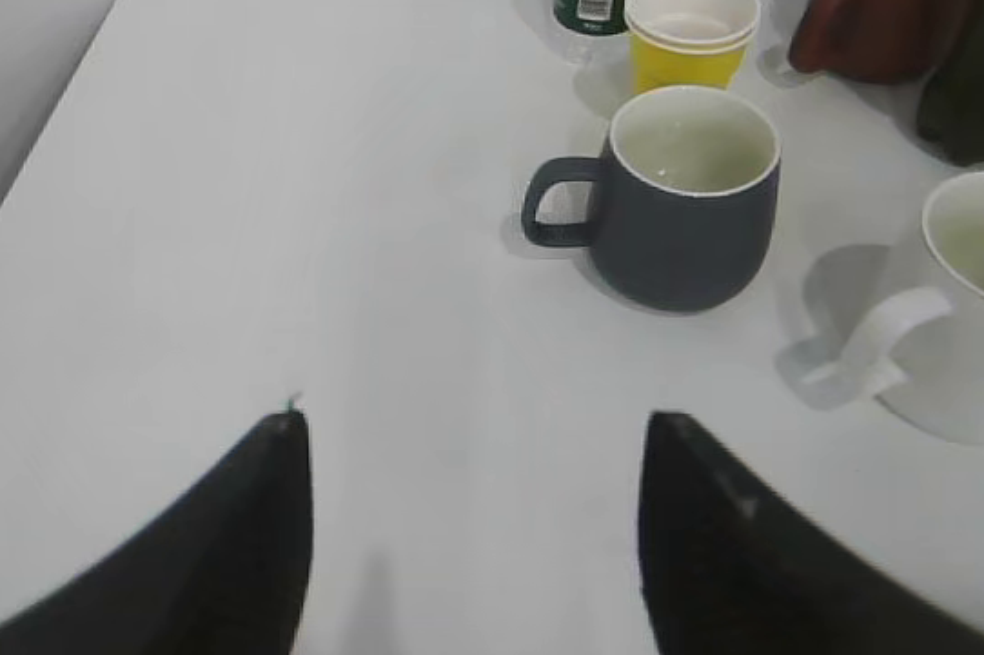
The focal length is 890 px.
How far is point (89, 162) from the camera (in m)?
0.528
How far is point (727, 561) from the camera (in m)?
0.087
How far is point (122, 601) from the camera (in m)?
0.074
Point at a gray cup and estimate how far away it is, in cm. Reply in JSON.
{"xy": [687, 196], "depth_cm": 38.0}
